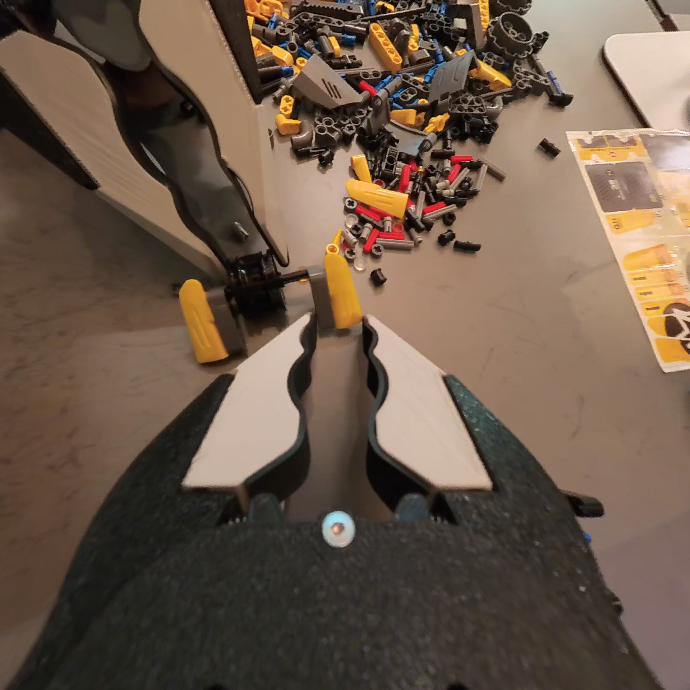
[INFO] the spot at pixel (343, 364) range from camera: 6.2 inches
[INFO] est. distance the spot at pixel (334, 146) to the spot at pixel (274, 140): 1.5 inches
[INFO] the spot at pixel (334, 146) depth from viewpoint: 7.5 inches
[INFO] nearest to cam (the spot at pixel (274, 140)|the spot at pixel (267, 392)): The spot at pixel (267, 392)
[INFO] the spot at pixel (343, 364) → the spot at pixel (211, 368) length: 2.7 inches
